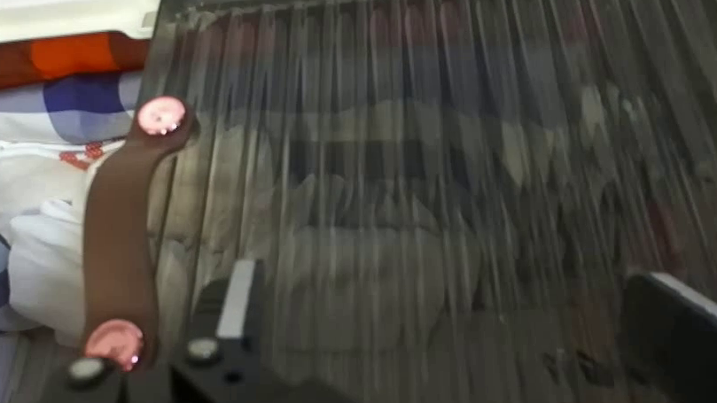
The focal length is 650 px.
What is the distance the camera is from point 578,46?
209 millimetres

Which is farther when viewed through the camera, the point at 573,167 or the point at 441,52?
the point at 441,52

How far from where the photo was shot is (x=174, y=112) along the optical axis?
0.679 ft

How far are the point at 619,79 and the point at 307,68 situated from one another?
96mm

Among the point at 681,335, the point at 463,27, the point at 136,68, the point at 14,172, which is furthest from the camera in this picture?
the point at 14,172

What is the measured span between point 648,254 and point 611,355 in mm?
30

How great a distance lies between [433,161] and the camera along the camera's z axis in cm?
19.5

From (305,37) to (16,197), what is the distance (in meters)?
0.22

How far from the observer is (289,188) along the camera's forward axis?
0.640 ft

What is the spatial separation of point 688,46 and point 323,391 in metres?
0.17

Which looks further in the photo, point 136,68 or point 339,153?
point 136,68

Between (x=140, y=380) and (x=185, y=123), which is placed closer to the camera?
(x=140, y=380)

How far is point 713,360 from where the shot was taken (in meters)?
0.13

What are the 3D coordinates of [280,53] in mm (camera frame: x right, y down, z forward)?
(-27, -50, 221)

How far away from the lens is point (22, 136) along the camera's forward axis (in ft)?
1.06

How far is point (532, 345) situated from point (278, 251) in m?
0.07

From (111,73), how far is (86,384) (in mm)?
235

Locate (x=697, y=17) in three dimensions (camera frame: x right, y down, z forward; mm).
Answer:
(104, -57, 208)

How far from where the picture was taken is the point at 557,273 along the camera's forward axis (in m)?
0.17

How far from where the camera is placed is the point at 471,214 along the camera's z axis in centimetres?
18.6

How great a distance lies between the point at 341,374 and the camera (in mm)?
168

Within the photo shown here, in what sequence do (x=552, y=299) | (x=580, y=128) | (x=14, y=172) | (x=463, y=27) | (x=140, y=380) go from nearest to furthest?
1. (x=140, y=380)
2. (x=552, y=299)
3. (x=580, y=128)
4. (x=463, y=27)
5. (x=14, y=172)

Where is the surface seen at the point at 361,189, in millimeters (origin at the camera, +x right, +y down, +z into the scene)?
(1, -4, 193)
